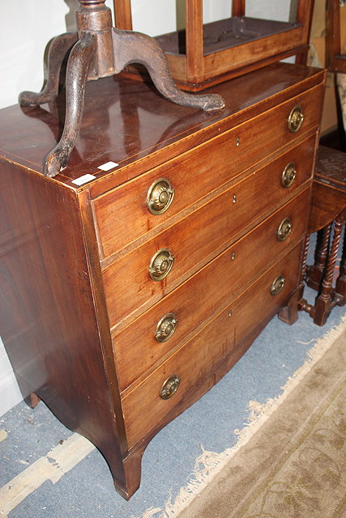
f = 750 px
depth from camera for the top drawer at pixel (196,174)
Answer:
171 cm
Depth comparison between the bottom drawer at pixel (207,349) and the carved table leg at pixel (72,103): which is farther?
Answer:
The bottom drawer
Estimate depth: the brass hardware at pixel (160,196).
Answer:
161 cm
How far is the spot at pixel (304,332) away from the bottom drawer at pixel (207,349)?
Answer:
63 cm
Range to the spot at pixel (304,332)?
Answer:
259 cm
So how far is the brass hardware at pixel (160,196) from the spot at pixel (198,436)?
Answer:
90 cm
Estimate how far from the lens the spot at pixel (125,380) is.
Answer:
178 cm
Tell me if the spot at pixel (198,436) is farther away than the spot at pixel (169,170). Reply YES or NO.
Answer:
YES
